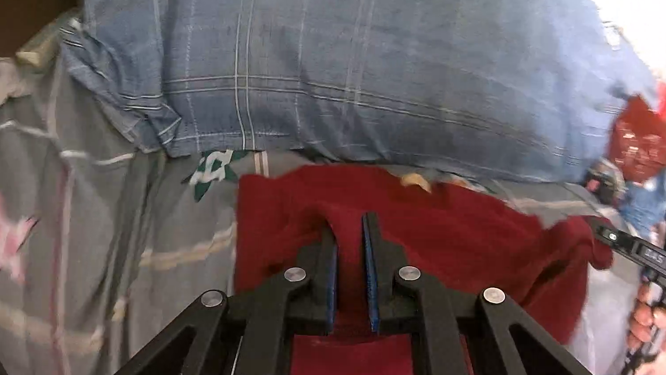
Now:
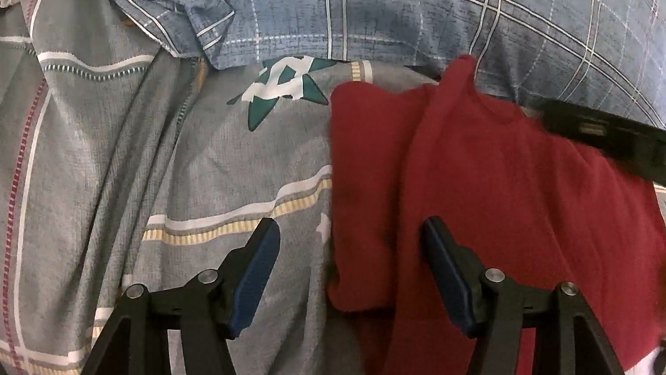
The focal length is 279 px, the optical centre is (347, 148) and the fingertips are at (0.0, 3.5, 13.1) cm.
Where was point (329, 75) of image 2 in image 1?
[240, 164]
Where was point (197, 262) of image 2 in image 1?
[171, 277]
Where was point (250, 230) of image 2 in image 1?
[199, 260]
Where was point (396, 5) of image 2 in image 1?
[279, 112]
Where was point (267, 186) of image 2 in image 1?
[207, 233]
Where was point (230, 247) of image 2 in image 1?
[190, 269]
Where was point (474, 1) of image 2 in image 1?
[336, 100]
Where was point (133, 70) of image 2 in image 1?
[123, 164]
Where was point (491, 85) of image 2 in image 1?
[363, 152]
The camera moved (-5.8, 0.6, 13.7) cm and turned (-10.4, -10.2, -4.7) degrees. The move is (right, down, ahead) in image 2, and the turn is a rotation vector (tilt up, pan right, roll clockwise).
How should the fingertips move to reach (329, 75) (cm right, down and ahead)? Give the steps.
Same point in image 1: (240, 164)
Lens distortion: too large to triangulate
Estimated depth ≈ 22.6 cm
Right of the camera ≈ -1.5 cm
Down from the camera ≈ -6.1 cm
Offset = (right, down, depth) - fingertips = (-1.5, -6.1, 22.6) - (0.0, 3.5, 13.1) = (-1.5, -9.6, 9.5) cm
Is that point where the fingertips would close? no
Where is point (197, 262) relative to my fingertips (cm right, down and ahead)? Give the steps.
Same point in image 1: (171, 277)
Lens distortion: too large to triangulate
Estimated depth ≈ 13.1 cm
Right of the camera ≈ -8.5 cm
Down from the camera ≈ 6.4 cm
Offset = (right, down, depth) - fingertips = (-8.5, 6.4, 13.1) - (0.0, 3.5, 13.1) = (-8.5, 2.9, 0.0) cm
Is that point where the fingertips would close? no
